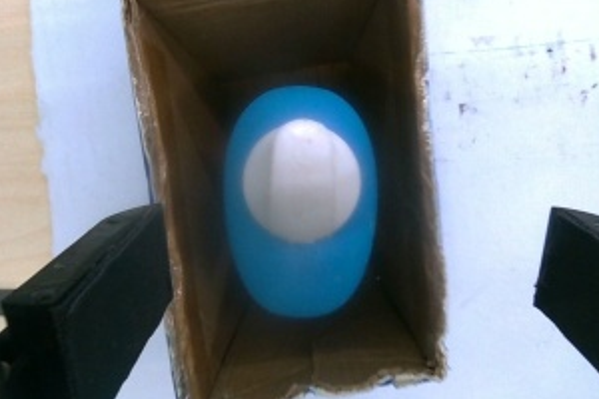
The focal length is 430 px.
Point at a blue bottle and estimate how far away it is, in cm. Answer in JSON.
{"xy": [302, 200], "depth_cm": 11.3}
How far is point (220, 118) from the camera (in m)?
0.27
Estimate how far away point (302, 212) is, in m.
0.11
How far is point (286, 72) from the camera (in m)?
0.29
